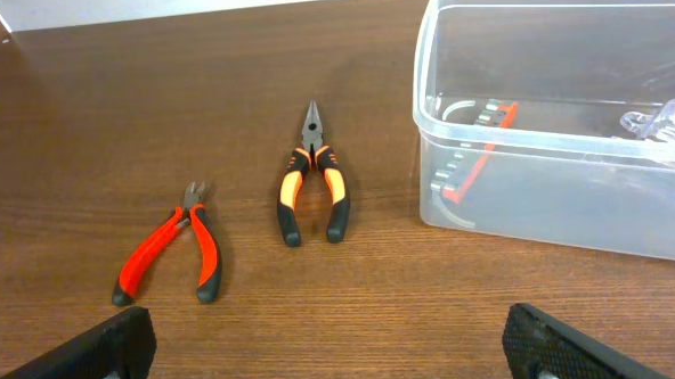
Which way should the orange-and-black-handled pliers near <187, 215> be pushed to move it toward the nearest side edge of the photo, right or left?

left

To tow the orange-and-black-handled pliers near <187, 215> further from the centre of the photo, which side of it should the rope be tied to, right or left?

left

